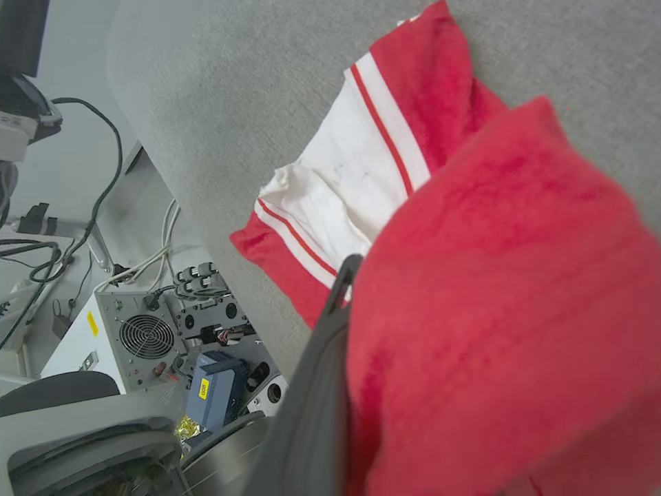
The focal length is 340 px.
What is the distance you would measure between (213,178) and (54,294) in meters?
1.782

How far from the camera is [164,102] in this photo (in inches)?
13.22

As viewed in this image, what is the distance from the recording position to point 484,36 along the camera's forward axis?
0.536 feet

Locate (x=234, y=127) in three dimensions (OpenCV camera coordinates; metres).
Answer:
(-0.074, -0.093, 0.269)

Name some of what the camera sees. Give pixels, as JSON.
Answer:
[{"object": "garment", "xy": [520, 289]}]

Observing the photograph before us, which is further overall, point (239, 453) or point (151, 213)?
point (151, 213)

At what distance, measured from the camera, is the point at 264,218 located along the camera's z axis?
0.241 meters

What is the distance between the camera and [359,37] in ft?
0.682

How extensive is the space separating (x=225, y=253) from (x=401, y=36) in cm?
19.1

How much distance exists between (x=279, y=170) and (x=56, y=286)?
6.055 feet

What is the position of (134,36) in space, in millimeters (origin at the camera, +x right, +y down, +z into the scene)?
(-218, -236, 389)

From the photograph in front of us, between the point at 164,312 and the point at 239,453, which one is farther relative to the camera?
the point at 164,312

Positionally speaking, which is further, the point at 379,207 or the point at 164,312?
the point at 164,312

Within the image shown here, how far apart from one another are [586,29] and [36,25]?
0.896ft

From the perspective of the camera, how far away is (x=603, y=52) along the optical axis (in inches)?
5.23

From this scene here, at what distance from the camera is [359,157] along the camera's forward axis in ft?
0.590

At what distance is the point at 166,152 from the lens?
0.330 metres

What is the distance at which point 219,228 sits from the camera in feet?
0.897
